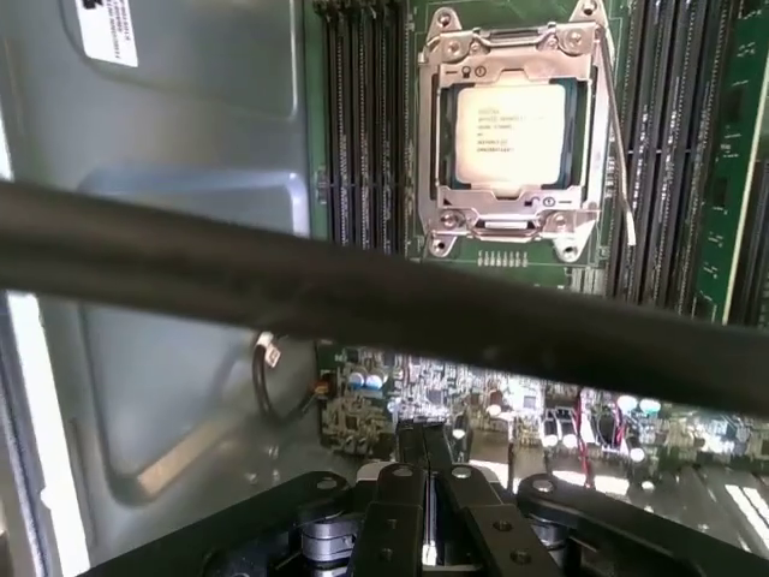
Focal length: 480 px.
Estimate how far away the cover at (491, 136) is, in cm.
19.2
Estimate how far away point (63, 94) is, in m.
0.10
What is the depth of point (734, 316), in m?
0.19
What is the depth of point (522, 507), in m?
0.11
